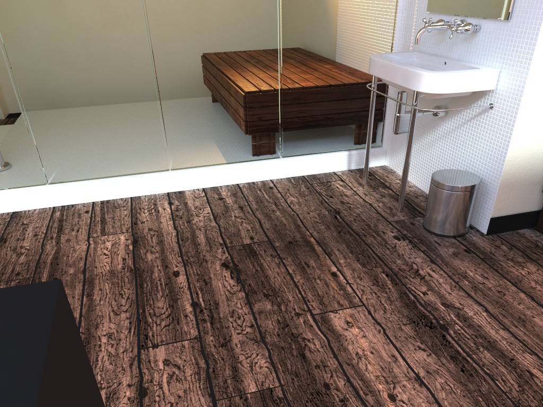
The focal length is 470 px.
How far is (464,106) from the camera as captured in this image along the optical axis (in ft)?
7.50

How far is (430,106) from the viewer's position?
2.55 meters

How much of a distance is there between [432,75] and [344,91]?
0.89 meters

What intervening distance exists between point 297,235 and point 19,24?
5.43 feet

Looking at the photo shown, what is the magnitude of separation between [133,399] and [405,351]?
0.90 metres

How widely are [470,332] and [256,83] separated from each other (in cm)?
173

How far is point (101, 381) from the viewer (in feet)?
4.99

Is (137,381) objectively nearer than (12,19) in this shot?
Yes

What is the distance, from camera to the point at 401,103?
2182 millimetres

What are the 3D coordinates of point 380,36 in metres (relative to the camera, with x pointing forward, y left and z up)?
(2.72, -0.63, 1.08)

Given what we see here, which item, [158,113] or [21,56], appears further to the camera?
[158,113]

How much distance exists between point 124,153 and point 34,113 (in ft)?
1.61

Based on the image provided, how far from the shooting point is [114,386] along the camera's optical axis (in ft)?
4.93

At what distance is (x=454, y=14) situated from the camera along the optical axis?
224cm

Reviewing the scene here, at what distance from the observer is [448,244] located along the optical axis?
87.0 inches

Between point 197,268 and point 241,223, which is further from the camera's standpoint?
point 241,223

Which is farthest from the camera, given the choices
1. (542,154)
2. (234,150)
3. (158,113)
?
(234,150)

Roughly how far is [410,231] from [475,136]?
0.54m

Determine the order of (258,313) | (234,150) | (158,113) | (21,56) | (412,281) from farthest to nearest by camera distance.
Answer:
(234,150), (158,113), (21,56), (412,281), (258,313)

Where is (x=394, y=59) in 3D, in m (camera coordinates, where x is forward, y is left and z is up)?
(2.50, -0.66, 0.87)

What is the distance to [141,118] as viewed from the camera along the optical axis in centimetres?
258

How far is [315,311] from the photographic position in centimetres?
180

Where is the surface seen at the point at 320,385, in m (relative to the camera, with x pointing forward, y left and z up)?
(1.49, -0.15, -0.52)
